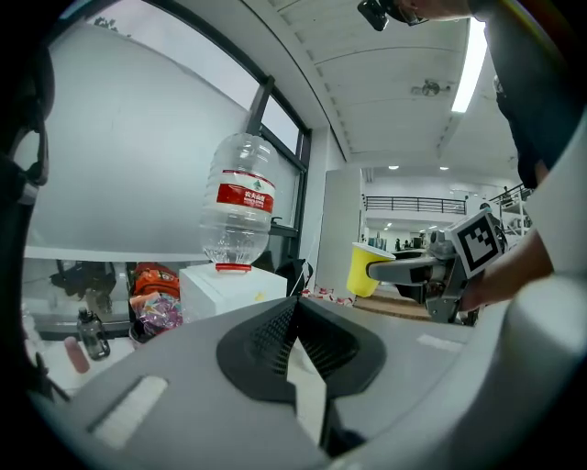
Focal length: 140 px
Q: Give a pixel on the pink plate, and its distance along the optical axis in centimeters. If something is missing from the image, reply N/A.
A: N/A
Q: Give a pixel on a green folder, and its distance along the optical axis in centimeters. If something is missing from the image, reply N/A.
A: N/A
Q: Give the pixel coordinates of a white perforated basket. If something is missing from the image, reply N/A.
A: N/A
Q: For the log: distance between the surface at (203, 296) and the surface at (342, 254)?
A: 125.6 cm
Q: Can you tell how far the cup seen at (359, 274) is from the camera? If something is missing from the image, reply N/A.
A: 19.0 cm
